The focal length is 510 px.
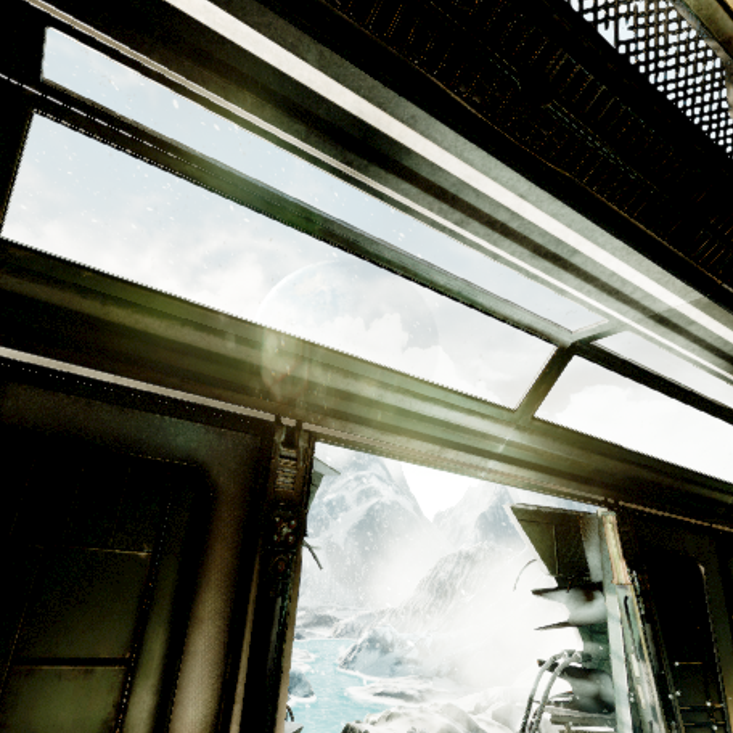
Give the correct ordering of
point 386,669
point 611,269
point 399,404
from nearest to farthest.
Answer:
point 611,269, point 399,404, point 386,669

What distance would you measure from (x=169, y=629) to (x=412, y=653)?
57.4 feet

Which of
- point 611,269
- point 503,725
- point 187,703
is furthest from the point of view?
point 503,725

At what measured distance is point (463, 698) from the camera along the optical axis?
1475 centimetres

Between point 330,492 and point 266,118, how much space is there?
61844 mm

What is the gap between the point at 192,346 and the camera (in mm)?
2814

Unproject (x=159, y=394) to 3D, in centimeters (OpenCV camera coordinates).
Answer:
(-117, 16, 288)

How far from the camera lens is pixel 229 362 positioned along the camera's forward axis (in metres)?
2.94

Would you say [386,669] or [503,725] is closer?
[503,725]

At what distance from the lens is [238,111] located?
2084 millimetres

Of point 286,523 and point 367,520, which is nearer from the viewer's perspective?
point 286,523

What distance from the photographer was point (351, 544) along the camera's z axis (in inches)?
1977

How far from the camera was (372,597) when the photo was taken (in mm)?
45735

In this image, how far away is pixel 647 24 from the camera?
2.15 m

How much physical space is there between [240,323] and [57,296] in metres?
0.90

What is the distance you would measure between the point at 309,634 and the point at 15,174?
27039 mm

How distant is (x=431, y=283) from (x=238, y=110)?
5.03 ft

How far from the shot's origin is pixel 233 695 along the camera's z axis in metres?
2.56

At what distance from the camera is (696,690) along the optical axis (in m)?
5.07

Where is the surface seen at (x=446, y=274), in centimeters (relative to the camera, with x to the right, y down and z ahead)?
(48, -56, 312)

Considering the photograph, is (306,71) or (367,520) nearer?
(306,71)

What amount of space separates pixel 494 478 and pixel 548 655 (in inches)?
588

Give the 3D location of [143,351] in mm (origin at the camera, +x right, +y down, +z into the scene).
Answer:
(-1202, -86, 2731)
